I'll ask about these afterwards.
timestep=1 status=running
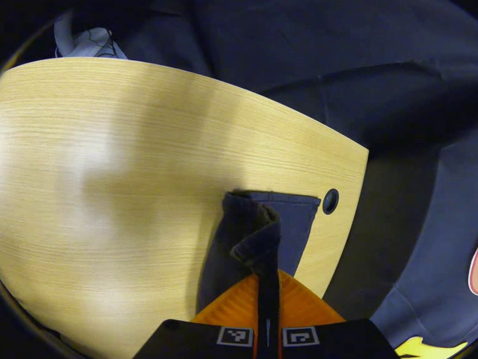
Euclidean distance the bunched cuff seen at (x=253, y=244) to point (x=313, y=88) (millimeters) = 499
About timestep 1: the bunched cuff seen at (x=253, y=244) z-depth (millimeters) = 145
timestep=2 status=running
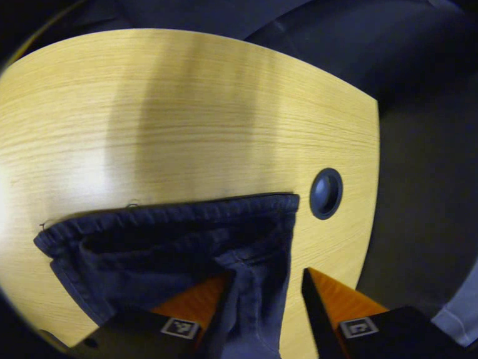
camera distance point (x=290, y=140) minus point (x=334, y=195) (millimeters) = -38
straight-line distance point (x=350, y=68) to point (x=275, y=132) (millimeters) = 199
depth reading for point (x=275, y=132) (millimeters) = 181
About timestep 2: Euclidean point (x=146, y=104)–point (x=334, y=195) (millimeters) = 228
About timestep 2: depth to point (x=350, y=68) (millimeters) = 225
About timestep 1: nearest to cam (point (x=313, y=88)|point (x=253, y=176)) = point (x=253, y=176)
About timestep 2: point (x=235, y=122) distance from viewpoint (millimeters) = 162
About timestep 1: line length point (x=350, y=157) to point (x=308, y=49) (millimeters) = 302
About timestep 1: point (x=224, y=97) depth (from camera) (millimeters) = 211
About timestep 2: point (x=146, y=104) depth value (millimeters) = 130
